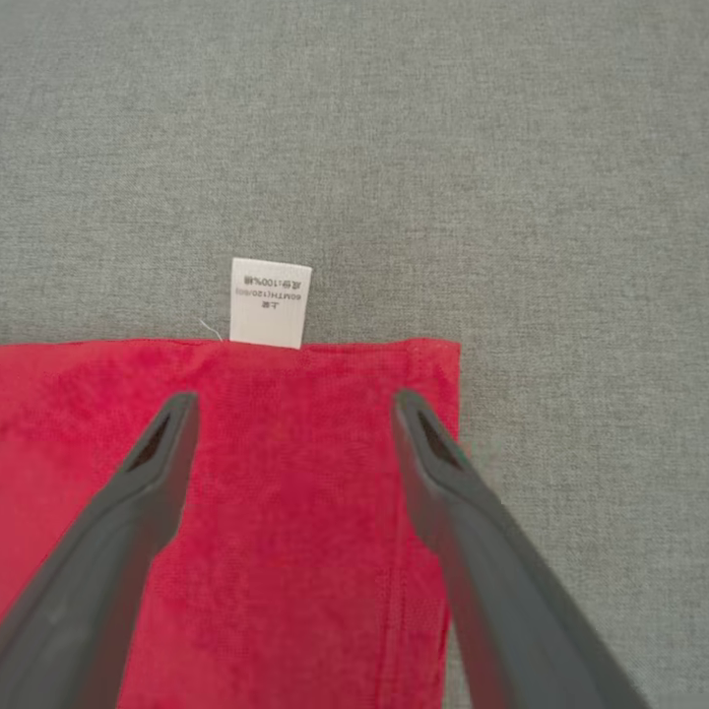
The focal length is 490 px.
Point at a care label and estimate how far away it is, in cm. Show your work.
Position in the image: (269, 302)
Edges: (230, 298), (305, 307)
Size in the image = √((305 - 230)² + (307 - 298)²) = 76 px
True size ≈ 2.5 cm
Distance = focal length · true size / size in the image = 490 · 2.5 / 76 = 16.1 cm
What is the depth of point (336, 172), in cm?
19.3
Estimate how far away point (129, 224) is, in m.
0.20
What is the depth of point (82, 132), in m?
0.21
